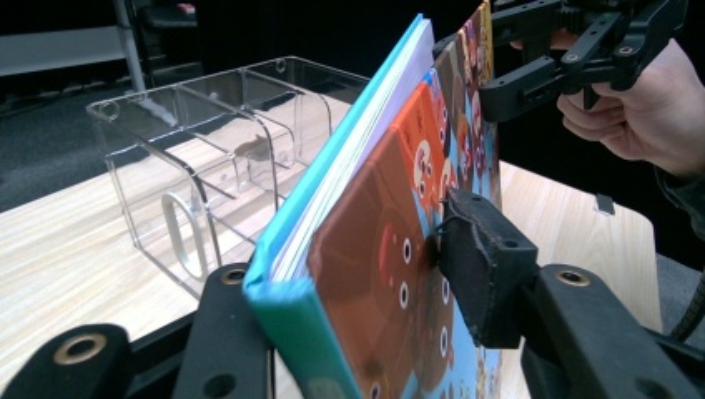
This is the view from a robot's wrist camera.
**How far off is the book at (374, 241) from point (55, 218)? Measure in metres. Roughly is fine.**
~0.43 metres.

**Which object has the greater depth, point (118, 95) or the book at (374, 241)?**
Point (118, 95).

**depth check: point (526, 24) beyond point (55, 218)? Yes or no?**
No.

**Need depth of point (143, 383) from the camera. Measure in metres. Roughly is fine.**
~0.06 metres.

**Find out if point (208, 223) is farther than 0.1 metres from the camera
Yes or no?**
Yes.

